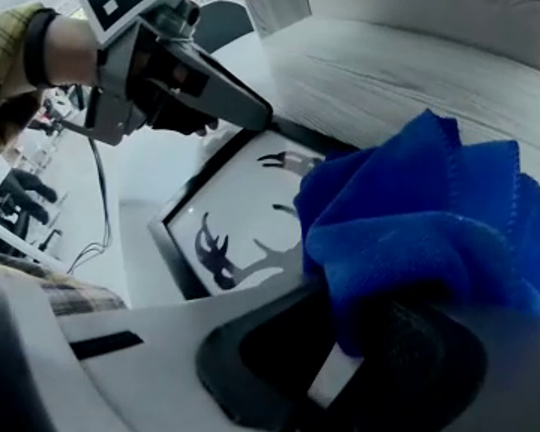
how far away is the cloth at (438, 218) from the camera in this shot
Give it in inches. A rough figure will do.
~3 inches

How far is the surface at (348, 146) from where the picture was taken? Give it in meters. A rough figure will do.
~0.16 meters

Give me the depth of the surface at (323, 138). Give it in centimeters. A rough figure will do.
~17 centimeters

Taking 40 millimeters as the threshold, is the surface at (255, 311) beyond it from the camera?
yes

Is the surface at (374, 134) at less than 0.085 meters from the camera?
no

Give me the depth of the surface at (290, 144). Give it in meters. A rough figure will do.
~0.18 meters

